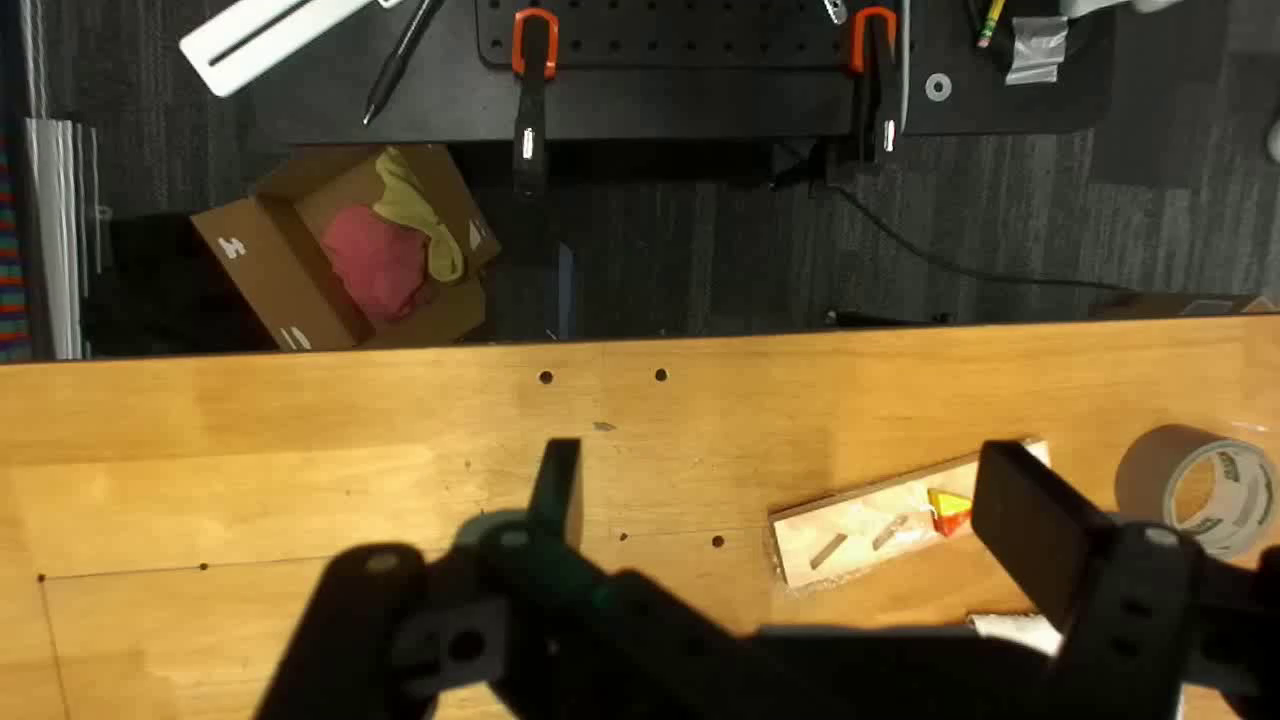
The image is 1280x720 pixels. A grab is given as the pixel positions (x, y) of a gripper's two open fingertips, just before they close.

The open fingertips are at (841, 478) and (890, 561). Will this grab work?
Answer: Yes

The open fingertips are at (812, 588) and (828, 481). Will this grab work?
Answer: Yes

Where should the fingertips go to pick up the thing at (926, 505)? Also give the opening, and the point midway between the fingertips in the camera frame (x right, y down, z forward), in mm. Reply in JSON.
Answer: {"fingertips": [[857, 472], [878, 567]], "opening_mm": 77, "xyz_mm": [167, 116, 545]}

